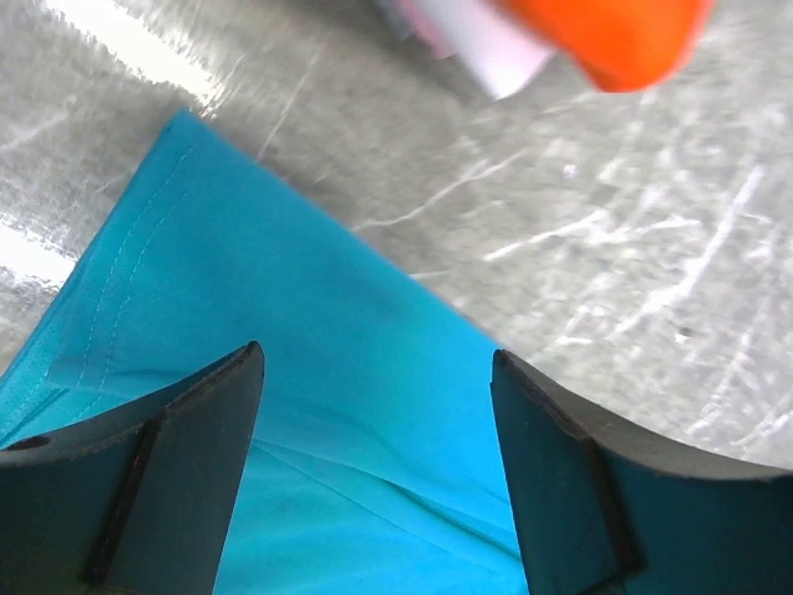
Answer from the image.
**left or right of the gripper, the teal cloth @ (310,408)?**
left

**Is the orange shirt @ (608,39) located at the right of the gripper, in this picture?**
yes

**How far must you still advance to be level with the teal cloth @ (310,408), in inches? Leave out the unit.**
1.0

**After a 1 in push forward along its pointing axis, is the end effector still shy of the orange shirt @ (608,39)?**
yes

